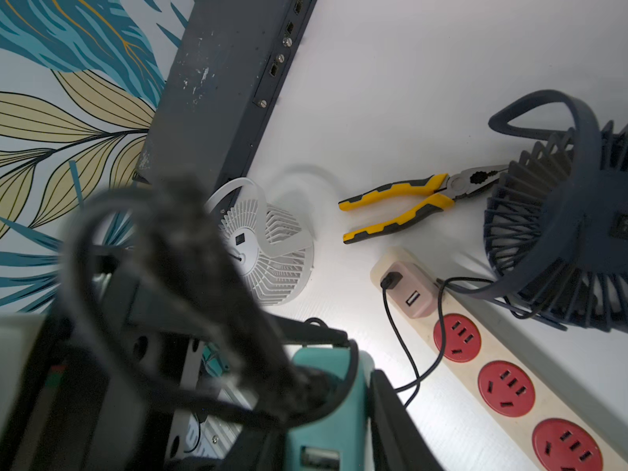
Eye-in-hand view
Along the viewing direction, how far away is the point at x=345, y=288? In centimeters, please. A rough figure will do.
32 centimeters
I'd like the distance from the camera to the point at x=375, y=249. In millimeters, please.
301 millimeters
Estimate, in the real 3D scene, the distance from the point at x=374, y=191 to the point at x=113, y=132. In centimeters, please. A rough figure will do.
54 centimeters
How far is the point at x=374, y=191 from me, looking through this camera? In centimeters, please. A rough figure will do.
29 centimeters
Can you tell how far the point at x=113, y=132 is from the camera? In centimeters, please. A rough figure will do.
54 centimeters
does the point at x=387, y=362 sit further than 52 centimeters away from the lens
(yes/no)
no
